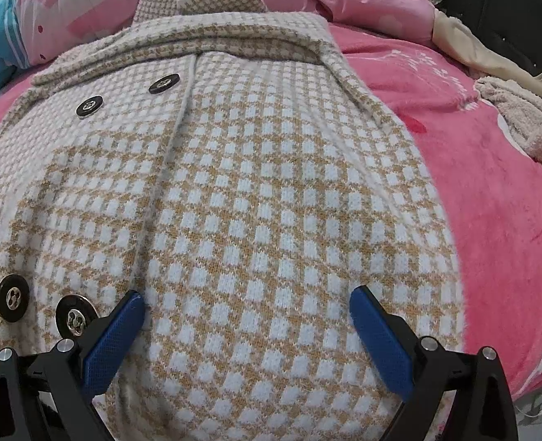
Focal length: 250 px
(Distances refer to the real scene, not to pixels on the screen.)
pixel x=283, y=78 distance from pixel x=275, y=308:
18 centimetres
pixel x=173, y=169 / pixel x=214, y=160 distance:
2 centimetres
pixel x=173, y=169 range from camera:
13 centimetres
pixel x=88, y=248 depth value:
10 centimetres
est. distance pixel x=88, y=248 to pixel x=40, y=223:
4 centimetres
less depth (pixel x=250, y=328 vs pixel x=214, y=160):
pixel x=250, y=328
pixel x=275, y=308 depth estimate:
10 centimetres
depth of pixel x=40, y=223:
10 centimetres
